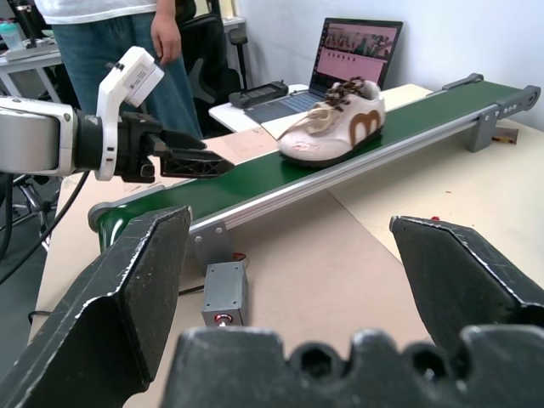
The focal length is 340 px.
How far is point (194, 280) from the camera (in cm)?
36.8
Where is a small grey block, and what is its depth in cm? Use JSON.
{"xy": [225, 285], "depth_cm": 31.9}
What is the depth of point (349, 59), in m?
0.936
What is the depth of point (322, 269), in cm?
36.7
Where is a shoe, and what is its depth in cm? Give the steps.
Location: (342, 123)
Edge pixels: (315, 105), (356, 148)
Size in the image = sqrt((356 - 315)**2 + (148 - 105)**2) = 59 px
Actual size ~ 7.4 cm
Distance = focal length * actual size / size in the image = 340 * 7.4 / 59 = 42.6 cm
